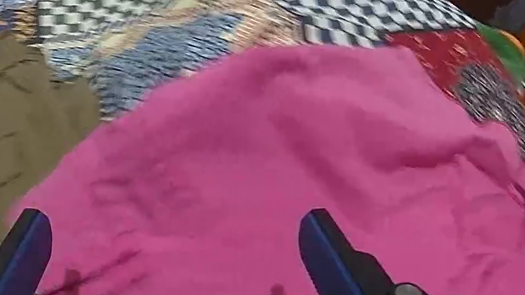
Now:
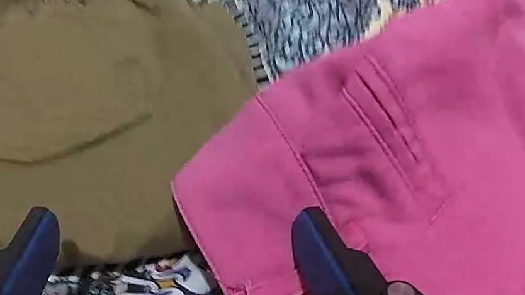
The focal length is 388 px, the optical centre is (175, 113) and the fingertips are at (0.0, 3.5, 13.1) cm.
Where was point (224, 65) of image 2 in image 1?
[67, 134]
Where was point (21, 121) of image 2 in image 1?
out of view
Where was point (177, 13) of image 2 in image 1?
[44, 94]
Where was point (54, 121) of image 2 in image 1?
out of view
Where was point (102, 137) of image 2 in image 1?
out of view
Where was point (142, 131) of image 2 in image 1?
[14, 185]
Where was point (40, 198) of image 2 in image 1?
out of view
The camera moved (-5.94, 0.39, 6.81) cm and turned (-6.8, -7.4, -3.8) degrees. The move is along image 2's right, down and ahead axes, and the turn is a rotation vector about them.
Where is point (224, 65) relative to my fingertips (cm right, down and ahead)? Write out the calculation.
Same point in image 1: (67, 134)
Lens distortion: small
Corrected for the turn = (67, 134) rotated by (6.8, 7.4, 3.8) degrees = (120, 83)
Shift in x = 120 - 224 = -104 px
Pixels from centre = 120 - 175 = -55 px
Depth = (focal length · move right - pixels from centre · move ahead) / shift = (388 · (-5.94) - (-55) · 6.81) / (-104) = (-2304.72 - (-374.55)) / (-104) = -1930.17 / (-104) = 18.6 cm
Right of the camera = (x - centre x) · depth / focal length = (224 - 175) · 18.6 / 388 = 2.3 cm
Down from the camera = (y - centre y) · depth / focal length = (65 - 113) · 18.6 / 388 = -2.3 cm
From the fingertips = (right, down, depth) - fingertips = (2.3, -2.3, 18.6) - (0.0, 3.5, 13.1) = (2.3, -5.8, 5.5) cm
Between the fingers? no
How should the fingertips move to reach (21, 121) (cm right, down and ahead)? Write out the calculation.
Same point in image 1: out of view, so can't triangulate
Depth by eye ≈ 17.3 cm
Right of the camera ≈ -7.3 cm
Down from the camera ≈ 0.3 cm
From the fingertips = (right, down, depth) - fingertips = (-7.3, 0.3, 17.3) - (0.0, 3.5, 13.1) = (-7.3, -3.2, 4.2) cm
Between the fingers? no
